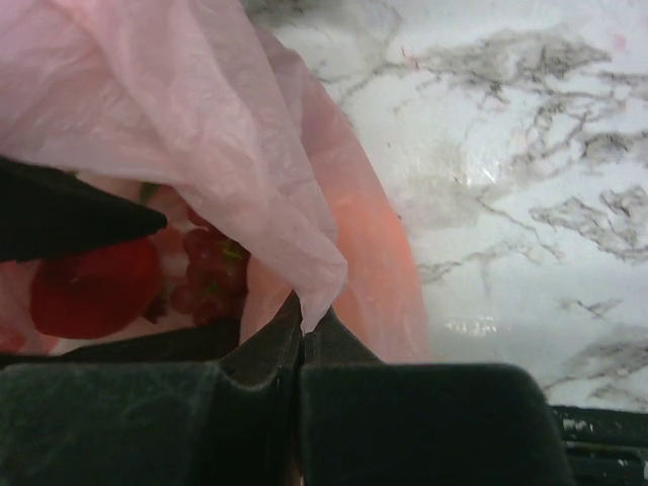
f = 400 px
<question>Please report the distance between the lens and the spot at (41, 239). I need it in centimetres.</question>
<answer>15.6</answer>
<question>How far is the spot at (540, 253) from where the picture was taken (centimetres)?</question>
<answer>23.4</answer>
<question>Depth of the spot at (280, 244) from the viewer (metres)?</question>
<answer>0.122</answer>
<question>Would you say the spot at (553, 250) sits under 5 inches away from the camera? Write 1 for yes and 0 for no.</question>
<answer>0</answer>
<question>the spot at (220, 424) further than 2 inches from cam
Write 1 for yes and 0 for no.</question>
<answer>0</answer>
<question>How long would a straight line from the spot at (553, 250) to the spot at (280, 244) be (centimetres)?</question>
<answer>18.5</answer>
